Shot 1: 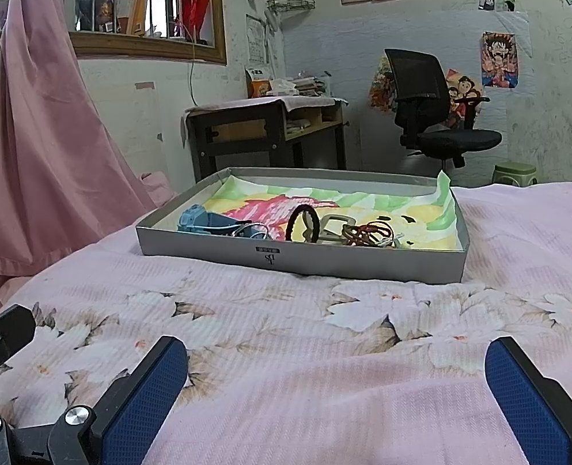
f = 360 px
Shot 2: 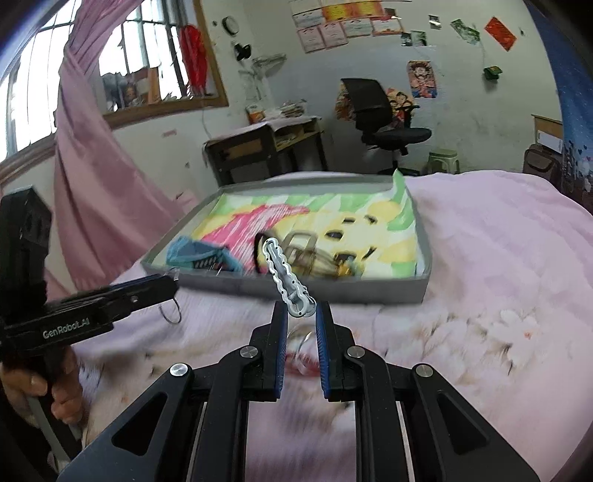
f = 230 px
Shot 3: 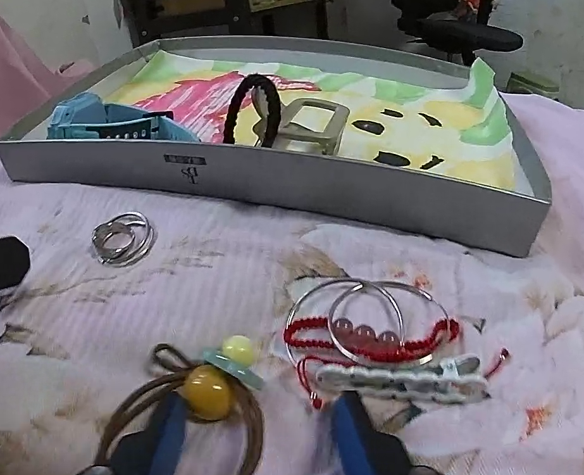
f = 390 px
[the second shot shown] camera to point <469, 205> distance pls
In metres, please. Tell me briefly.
It's 0.288 m away.
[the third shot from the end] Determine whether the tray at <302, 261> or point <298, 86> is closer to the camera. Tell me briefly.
The tray at <302, 261>, I think.
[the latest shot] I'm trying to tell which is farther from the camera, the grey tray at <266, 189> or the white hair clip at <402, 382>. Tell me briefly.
The grey tray.
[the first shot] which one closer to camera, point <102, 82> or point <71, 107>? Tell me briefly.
That's point <71, 107>.
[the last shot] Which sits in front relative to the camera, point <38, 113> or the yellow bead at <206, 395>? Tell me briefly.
The yellow bead at <206, 395>.
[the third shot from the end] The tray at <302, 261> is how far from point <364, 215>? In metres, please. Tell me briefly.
Estimated: 0.159 m.
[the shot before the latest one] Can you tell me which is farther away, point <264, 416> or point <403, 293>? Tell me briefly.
Farther: point <403, 293>
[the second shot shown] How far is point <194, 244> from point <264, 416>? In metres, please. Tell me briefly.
roughly 0.232 m
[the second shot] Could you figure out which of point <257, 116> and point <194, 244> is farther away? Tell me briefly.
Point <257, 116>, by depth.
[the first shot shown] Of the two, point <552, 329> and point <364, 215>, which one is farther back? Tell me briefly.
The farther one is point <364, 215>.
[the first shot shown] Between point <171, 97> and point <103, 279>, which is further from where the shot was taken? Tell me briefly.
Point <171, 97> lies farther out.
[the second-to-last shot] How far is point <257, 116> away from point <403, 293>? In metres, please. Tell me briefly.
They're about 1.680 m apart.
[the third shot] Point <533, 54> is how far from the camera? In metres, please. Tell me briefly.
Close to 1.618 m.
